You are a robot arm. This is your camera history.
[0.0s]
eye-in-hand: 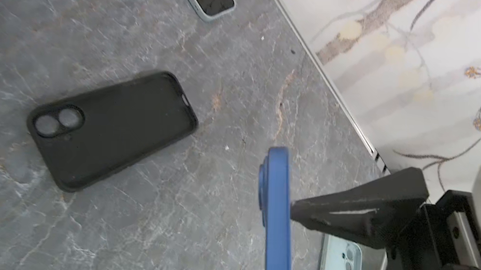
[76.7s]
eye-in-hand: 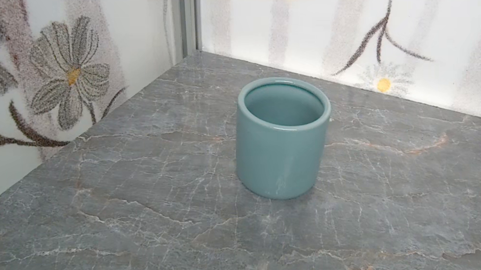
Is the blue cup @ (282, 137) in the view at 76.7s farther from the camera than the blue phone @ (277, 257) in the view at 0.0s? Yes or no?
yes
